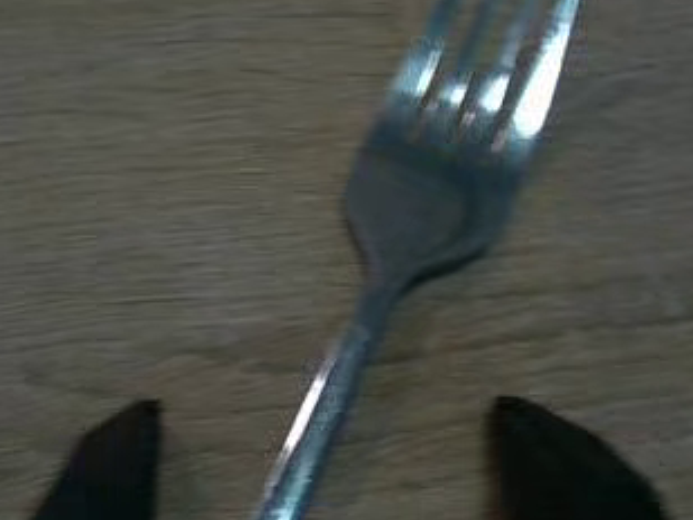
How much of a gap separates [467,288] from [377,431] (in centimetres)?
2.3

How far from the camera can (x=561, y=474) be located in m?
0.093

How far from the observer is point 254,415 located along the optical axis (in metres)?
0.107

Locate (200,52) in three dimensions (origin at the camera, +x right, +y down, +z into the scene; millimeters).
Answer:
(-21, -30, 132)

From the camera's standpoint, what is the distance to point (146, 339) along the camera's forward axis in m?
0.110

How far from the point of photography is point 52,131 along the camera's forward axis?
0.123 meters

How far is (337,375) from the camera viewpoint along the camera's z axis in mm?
105

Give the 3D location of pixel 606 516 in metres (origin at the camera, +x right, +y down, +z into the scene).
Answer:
(0.024, 0.024, 0.088)

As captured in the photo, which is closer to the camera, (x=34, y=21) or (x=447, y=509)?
(x=447, y=509)

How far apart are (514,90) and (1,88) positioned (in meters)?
0.071

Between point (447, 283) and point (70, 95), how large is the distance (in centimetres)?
5.8

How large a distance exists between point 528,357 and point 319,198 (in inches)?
1.32

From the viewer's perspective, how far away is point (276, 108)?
0.421 ft

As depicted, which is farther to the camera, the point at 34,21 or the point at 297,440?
the point at 34,21

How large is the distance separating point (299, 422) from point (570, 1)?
0.071 meters

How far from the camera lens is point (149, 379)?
0.355ft

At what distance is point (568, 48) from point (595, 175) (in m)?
0.021

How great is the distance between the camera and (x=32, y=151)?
121mm

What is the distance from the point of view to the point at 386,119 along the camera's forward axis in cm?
12.1

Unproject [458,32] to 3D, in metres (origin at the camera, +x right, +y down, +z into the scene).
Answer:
(0.015, -0.031, 0.128)
